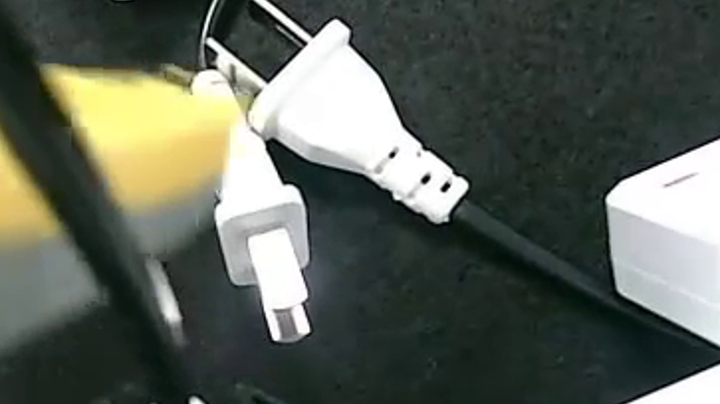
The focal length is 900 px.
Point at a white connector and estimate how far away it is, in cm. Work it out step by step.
Position in the image: (326, 107)
Opposite edges: (324, 165), (372, 68)
Span in pixels = √((372 − 324)² + (165 − 68)²) = 108 px
True span ≈ 1.9 cm
Depth = focal length × true span / span in pixels = 900 × 1.9 / 108 = 15.8 cm
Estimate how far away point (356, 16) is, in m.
0.171
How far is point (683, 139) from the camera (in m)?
0.157
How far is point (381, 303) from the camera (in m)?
0.157
